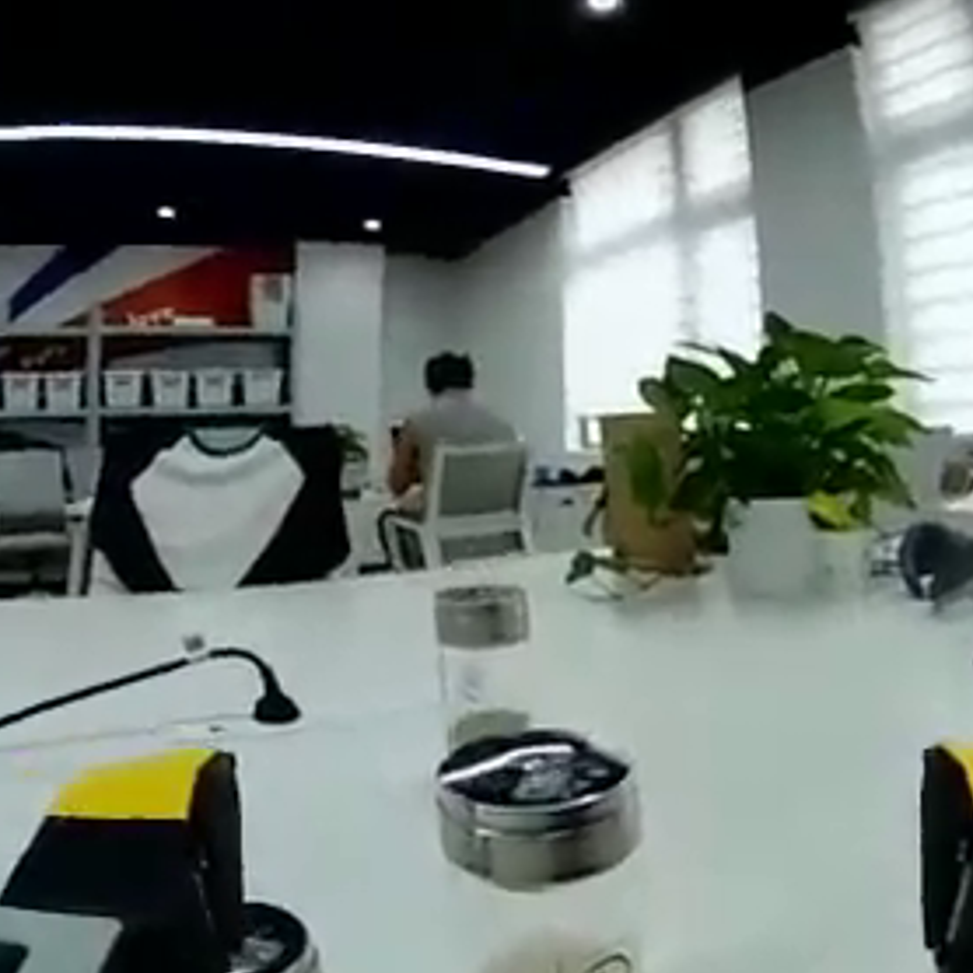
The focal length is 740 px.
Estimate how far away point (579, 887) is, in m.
0.160
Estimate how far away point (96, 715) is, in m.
0.459
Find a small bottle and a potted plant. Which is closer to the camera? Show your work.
Small bottle: pixel (481, 624), depth ~ 39.1 cm
Potted plant: pixel (792, 432), depth ~ 86.8 cm
Comparison: 39.1 < 86.8
Answer: small bottle
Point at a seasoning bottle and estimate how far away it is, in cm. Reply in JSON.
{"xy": [537, 806], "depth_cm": 16.1}
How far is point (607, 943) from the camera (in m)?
0.162
